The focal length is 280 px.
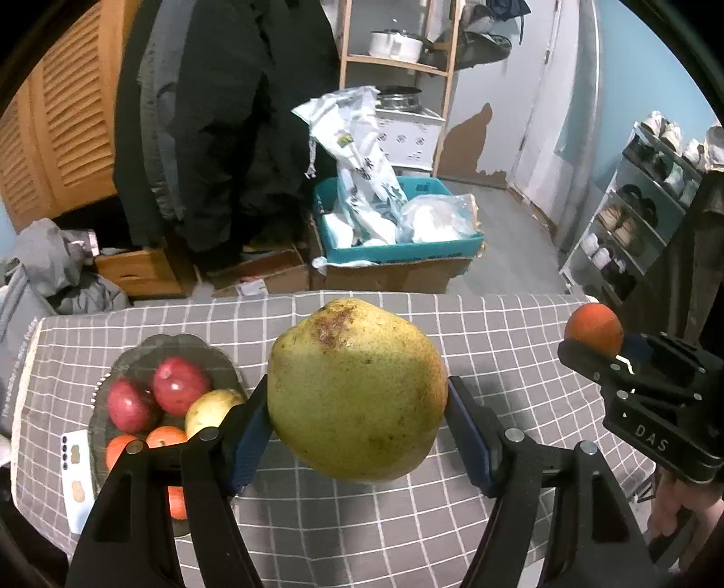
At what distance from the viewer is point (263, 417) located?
8.8 centimetres

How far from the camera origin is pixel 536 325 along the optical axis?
402mm

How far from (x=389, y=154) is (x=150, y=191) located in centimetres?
60.2

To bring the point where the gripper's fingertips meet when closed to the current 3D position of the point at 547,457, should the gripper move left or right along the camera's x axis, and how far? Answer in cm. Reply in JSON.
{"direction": "right", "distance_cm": 5.9}

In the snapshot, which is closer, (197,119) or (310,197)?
(197,119)

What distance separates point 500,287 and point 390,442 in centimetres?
108.1

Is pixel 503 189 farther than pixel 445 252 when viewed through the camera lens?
Yes

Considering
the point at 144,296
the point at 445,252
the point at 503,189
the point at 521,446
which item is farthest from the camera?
the point at 503,189

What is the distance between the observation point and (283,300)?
368 mm

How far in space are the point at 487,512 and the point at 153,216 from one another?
0.777 meters

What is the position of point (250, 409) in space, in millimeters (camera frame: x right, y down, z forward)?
(-38, 36, 85)

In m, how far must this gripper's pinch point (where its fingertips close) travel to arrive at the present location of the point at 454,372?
0.260

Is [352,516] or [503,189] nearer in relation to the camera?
[352,516]

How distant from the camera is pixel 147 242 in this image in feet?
1.612

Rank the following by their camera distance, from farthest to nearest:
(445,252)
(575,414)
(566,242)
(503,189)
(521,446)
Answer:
(503,189) > (566,242) > (445,252) > (575,414) > (521,446)

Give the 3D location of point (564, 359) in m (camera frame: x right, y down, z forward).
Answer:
(0.134, 0.036, 0.143)

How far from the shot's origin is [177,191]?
0.431 m

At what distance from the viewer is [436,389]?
0.295ft

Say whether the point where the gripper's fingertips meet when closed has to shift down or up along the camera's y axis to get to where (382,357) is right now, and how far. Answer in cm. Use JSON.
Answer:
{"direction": "up", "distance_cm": 1.9}

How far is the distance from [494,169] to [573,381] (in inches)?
66.78

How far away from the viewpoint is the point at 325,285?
1.905 feet

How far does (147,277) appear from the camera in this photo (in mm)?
689

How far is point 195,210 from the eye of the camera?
17.46 inches

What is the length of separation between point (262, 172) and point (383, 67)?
62.7 cm

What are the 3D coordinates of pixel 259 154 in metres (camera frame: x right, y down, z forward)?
(-0.220, -0.331, 0.514)

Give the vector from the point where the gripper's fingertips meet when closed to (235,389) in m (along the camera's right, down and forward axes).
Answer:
(-0.130, 0.053, 0.129)

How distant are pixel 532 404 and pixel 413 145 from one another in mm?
675
